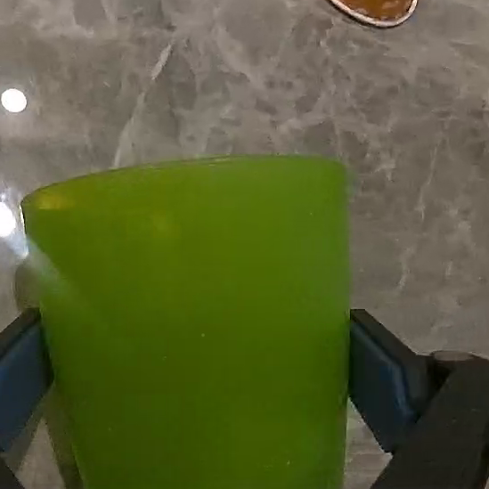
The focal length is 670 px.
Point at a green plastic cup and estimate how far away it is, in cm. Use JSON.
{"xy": [191, 289], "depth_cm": 11.0}
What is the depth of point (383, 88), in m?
0.221
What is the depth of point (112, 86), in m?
0.190
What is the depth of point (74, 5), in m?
0.196
